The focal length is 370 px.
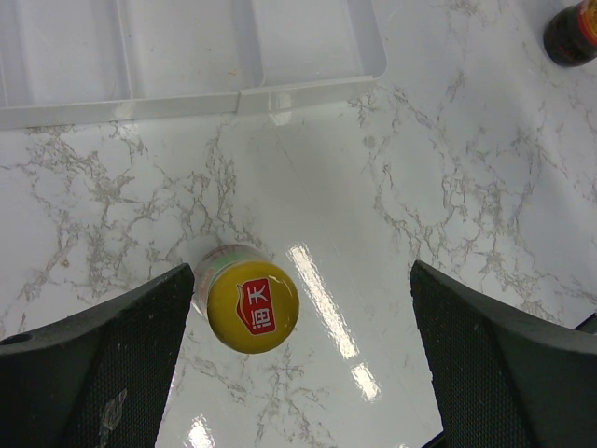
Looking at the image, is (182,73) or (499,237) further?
(499,237)

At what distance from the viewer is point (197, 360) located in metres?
0.299

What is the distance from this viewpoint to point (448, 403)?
111 mm

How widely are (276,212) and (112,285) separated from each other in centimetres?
14.6

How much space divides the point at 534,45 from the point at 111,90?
0.454 m

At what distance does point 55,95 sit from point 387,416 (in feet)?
1.293

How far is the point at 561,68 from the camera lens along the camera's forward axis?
426 mm

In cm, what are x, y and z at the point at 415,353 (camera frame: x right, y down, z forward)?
(10.7, 12.2, 34.8)

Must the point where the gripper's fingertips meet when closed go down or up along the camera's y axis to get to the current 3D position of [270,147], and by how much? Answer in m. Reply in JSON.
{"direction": "up", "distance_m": 0.089}

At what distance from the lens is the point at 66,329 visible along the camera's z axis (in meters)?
0.085

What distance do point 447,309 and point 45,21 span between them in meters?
0.358

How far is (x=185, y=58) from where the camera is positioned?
312mm

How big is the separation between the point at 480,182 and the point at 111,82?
0.362 m

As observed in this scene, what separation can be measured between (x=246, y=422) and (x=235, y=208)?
0.592 ft

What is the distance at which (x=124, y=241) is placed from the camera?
293mm

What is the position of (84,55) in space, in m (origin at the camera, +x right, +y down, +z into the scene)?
(-0.178, -0.137, 0.292)

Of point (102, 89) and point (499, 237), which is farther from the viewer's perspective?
point (499, 237)

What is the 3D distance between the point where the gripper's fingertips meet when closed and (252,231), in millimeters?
176

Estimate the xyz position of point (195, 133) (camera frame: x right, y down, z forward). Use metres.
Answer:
(-0.093, -0.079, 0.314)

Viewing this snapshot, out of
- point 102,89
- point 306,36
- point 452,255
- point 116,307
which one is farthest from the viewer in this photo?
point 452,255

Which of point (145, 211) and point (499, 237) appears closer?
point (145, 211)

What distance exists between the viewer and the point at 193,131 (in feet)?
1.030

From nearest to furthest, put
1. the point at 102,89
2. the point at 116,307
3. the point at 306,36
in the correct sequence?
the point at 116,307 < the point at 102,89 < the point at 306,36

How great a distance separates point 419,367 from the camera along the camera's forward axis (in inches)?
13.71

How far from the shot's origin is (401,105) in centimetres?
36.7

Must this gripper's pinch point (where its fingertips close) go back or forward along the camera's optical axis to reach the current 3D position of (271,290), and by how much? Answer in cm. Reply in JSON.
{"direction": "back", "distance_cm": 2.0}

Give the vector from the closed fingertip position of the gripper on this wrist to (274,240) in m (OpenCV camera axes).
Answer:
(-0.024, -0.005, 0.174)
